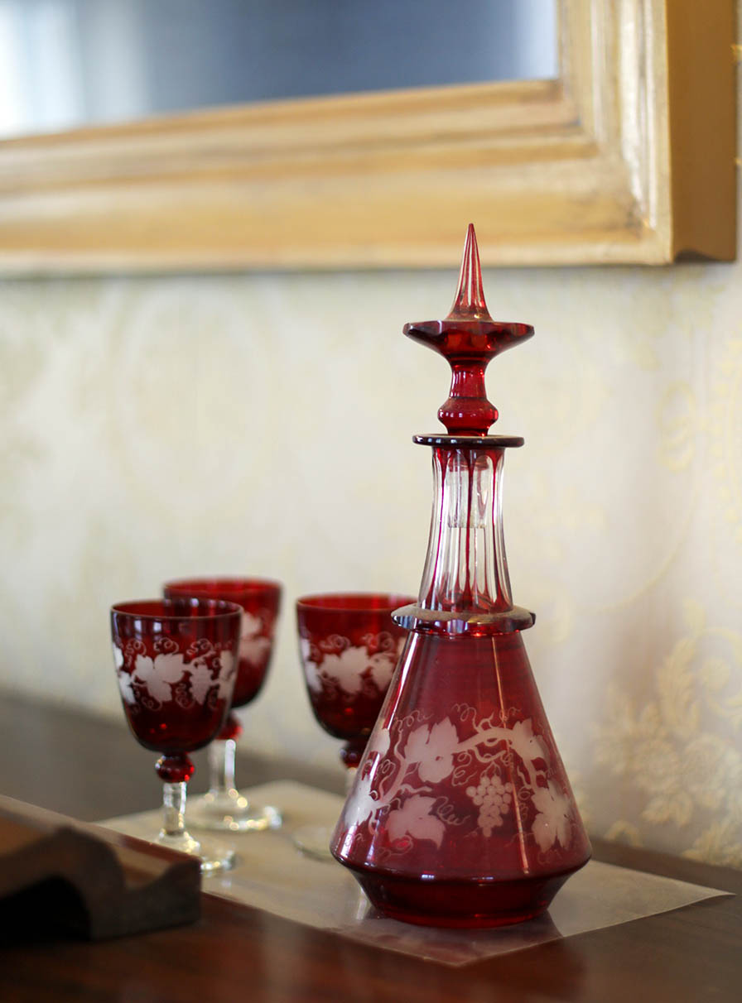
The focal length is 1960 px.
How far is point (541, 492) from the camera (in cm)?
122.2
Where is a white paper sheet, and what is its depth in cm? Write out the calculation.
Pixel: (351, 911)
Endpoints: (110, 826), (713, 895)
Span in pixels = sqrt((713 - 110)**2 + (895 - 826)**2) = 607 px
Real span ~ 31.8 cm
Depth = focal length * real span / span in pixels = 1960 * 31.8 / 607 = 102.7 cm
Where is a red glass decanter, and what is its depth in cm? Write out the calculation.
Pixel: (461, 692)
Endpoints: (461, 923), (471, 231)
Span in pixels = sqrt((471 - 461)**2 + (923 - 231)**2) = 692 px
Real span ~ 34.1 cm
Depth = focal length * real span / span in pixels = 1960 * 34.1 / 692 = 96.6 cm
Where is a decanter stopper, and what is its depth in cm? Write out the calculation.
Pixel: (469, 347)
Endpoints: (467, 434), (471, 225)
Span in pixels = sqrt((471 - 467)**2 + (434 - 225)**2) = 209 px
Real span ~ 10.5 cm
Depth = focal length * real span / span in pixels = 1960 * 10.5 / 209 = 98.5 cm
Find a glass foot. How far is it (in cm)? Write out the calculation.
Pixel: (231, 813)
Endpoints: (188, 808), (282, 818)
Span in pixels = sqrt((282 - 188)**2 + (818 - 808)**2) = 95 px
Real span ~ 5.8 cm
Depth = focal length * real span / span in pixels = 1960 * 5.8 / 95 = 119.7 cm
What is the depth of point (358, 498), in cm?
134.9
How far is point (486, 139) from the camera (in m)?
1.186
